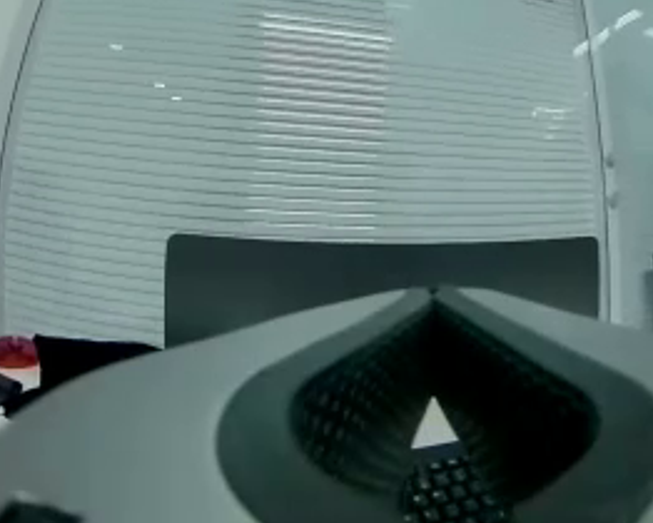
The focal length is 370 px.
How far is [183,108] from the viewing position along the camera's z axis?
1.990 ft

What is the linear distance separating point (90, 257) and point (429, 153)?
23.89 inches

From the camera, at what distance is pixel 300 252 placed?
0.619 m

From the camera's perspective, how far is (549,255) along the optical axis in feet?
2.089

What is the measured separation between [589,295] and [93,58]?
102.9cm

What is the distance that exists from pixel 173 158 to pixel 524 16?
0.756 meters

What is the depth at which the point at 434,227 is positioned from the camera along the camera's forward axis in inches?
25.66

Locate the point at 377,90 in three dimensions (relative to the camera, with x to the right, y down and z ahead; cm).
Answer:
(8.3, -29.7, 61.5)

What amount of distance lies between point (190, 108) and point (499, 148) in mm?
567

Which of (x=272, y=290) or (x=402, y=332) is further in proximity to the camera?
(x=272, y=290)

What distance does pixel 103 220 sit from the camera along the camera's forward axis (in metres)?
0.626

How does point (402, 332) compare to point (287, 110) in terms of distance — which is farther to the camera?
point (287, 110)

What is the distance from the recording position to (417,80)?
24.17 inches

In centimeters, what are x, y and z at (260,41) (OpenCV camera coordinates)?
(-13.5, -37.4, 59.5)

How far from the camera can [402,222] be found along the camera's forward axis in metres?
0.648

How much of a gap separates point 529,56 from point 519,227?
366 millimetres

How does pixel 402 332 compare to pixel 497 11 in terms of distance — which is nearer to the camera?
pixel 402 332

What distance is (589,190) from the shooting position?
2.151 ft

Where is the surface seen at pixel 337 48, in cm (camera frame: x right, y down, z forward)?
(0.6, -37.2, 60.1)

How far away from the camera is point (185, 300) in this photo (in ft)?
2.049

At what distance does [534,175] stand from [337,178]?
0.384 meters
